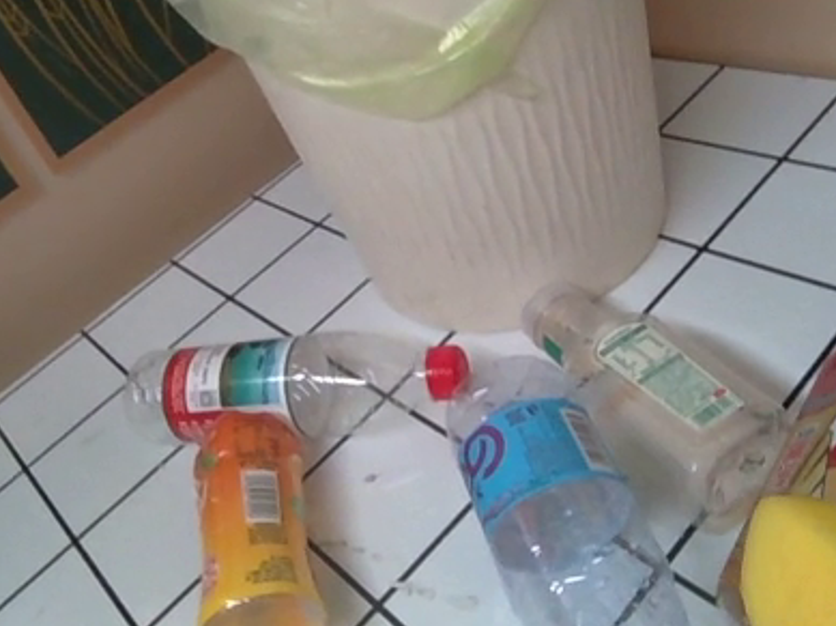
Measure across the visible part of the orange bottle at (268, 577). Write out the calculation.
Real size: about 5.1 cm
Edges: (206, 578), (311, 577)
Size in pixels = sqrt((311 - 206)^2 + (578 - 577)^2) = 105 px
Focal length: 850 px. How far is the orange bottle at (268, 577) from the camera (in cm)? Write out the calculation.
Depth = focal length * real size / size in pixels = 850 * 5.1 / 105 = 41.3 cm
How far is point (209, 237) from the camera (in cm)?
78.2
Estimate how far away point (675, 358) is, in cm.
41.1
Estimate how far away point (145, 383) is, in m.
0.55
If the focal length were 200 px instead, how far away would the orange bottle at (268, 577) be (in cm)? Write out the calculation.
Depth = focal length * real size / size in pixels = 200 * 5.1 / 105 = 9.7 cm
